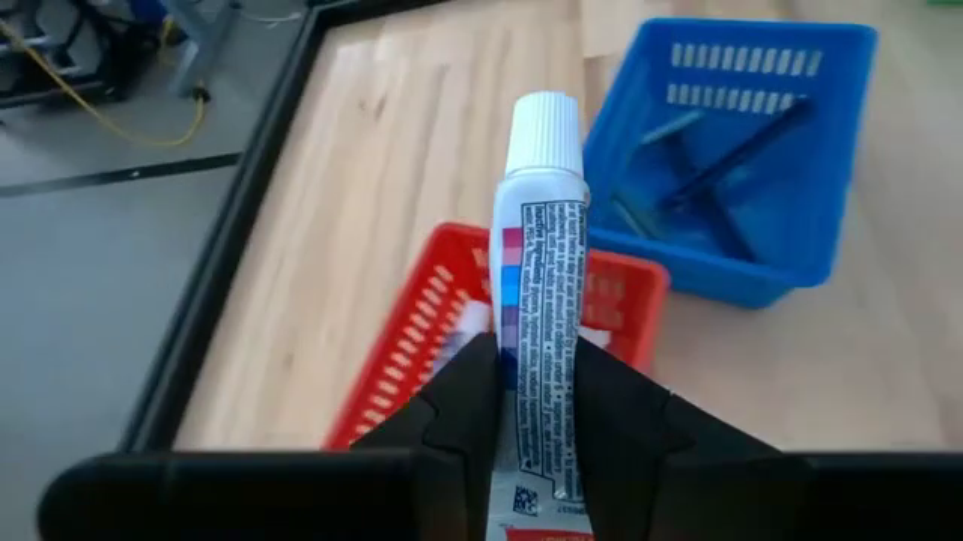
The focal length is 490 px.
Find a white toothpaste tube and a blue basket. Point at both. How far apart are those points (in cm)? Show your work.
White toothpaste tube: pixel (543, 286), depth ≈ 8.9 cm
Blue basket: pixel (723, 151), depth ≈ 27.8 cm
Gap across the image ≈ 14.5 cm
Depth gap = 27.8 - 8.9 = 18.9 cm
Straight-line distance = √(gap across the image² + depth gap²) = √(14.5² + 18.9²) = 23.8 cm
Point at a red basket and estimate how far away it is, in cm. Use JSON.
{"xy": [422, 361], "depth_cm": 23.9}
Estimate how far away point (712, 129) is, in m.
0.285
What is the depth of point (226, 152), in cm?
186.2
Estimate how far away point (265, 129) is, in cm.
38.9
